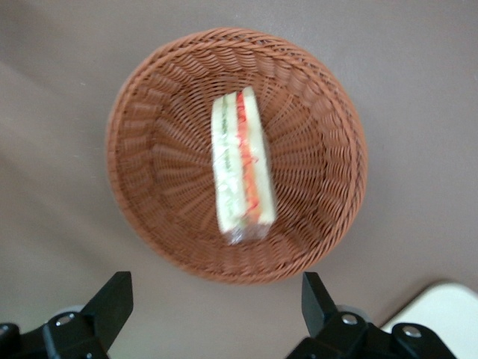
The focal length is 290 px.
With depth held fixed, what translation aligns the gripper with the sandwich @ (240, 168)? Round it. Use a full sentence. The gripper is lined up with the sandwich @ (240, 168) once it moves 0.01m right and 0.05m up.
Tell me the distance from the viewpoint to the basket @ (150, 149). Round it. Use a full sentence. The depth of the basket @ (150, 149) is 0.37m.
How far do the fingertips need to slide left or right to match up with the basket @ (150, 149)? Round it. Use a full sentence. Centering the tool tip on the basket @ (150, 149) calls for a sideways translation of 0.10m left.
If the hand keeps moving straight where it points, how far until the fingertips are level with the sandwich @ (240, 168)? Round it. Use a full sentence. The forward offset of the sandwich @ (240, 168) from the gripper's fingertips along the gripper's pointing direction is 0.12m.
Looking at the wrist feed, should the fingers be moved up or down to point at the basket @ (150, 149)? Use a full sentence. Aiming the end effector at the basket @ (150, 149) requires, in the camera image, a move up.
